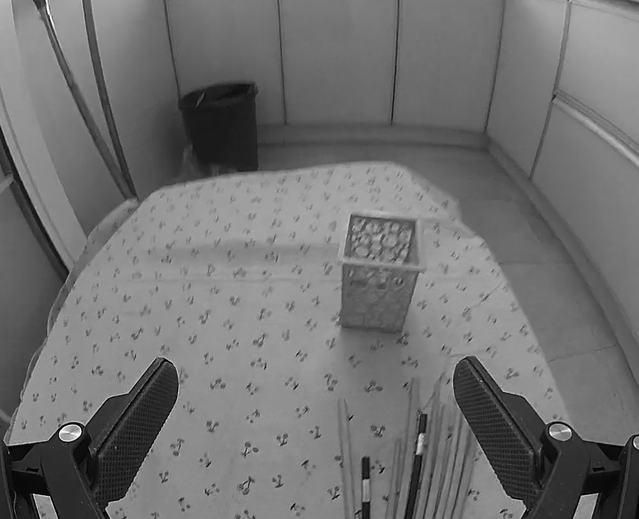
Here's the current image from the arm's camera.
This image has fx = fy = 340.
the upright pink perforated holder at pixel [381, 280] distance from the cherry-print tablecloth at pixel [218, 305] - 19.6 centimetres
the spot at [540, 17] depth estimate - 67.1 centimetres
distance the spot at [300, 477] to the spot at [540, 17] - 122.7 centimetres
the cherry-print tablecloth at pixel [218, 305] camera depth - 38.5 centimetres
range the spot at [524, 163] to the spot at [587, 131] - 33.9 centimetres
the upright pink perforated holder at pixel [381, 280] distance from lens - 30.0 centimetres
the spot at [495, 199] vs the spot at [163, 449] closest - the spot at [163, 449]
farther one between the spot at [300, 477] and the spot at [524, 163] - the spot at [524, 163]
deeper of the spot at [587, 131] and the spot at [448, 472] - the spot at [587, 131]
